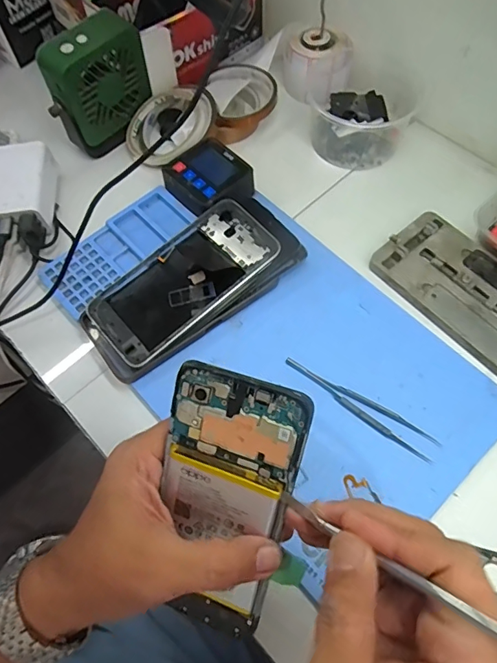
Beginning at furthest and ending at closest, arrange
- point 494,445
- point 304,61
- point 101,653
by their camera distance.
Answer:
point 304,61
point 101,653
point 494,445

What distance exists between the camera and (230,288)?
39.8cm

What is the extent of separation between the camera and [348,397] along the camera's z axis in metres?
0.373

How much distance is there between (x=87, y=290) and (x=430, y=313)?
30.7cm

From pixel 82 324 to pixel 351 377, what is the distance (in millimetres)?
237

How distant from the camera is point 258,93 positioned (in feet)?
1.726

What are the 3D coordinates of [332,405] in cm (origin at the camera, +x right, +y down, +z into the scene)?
(6.7, 5.9, 37.2)

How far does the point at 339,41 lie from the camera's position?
517 mm

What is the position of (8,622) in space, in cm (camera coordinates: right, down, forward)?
(-12.9, 15.7, 25.1)

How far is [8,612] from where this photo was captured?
0.254 m

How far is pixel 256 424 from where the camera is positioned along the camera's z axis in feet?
0.772

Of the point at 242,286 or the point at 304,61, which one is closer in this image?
the point at 242,286

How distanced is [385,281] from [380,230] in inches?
2.55

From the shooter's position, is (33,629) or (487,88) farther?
(487,88)

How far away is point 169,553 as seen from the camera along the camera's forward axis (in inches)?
9.09

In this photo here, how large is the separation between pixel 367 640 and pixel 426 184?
1.415 ft

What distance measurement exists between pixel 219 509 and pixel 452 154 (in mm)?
453

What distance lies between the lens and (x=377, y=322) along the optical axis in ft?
1.349

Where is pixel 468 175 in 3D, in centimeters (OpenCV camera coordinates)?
(23.0, -16.3, 48.8)

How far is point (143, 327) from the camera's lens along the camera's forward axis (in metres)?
0.389

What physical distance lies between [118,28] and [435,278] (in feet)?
1.239

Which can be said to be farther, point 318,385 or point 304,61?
point 304,61

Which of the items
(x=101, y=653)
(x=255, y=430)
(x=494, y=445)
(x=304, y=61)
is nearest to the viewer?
(x=255, y=430)
